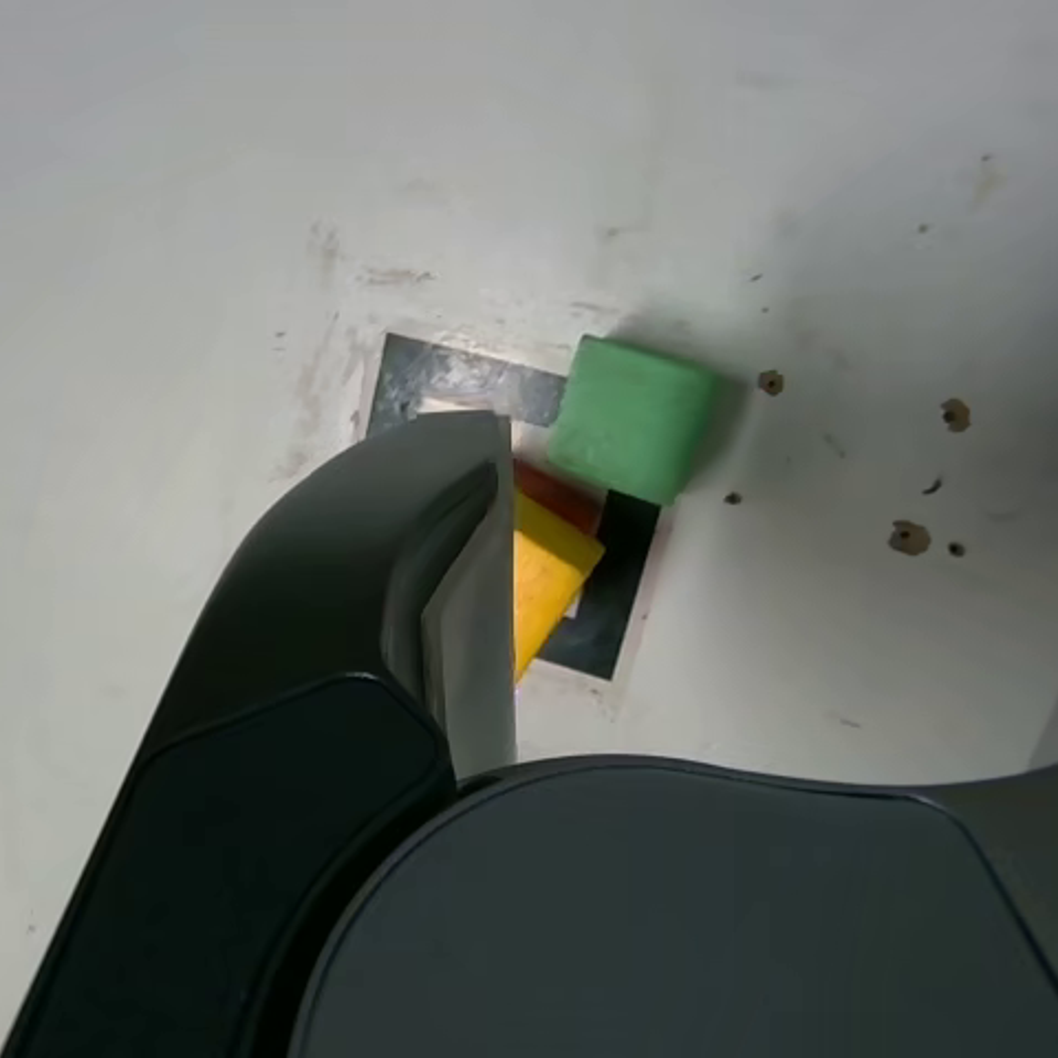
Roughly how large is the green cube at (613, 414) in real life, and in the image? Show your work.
Physical span ~ 4.0 cm
Endpoints: (563, 399), (700, 441)
Apparent span = sqrt((700 - 563)**2 + (441 - 399)**2) = 143 px
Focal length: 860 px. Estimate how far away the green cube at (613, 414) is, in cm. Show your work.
Depth = focal length * physical span / apparent span = 860 * 4.0 / 143 = 24.1 cm
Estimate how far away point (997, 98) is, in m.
0.24
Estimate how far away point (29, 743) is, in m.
0.38
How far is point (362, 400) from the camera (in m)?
0.31
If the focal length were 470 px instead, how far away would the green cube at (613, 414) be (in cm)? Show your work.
Depth = focal length * physical span / apparent span = 470 * 4.0 / 143 = 13.1 cm
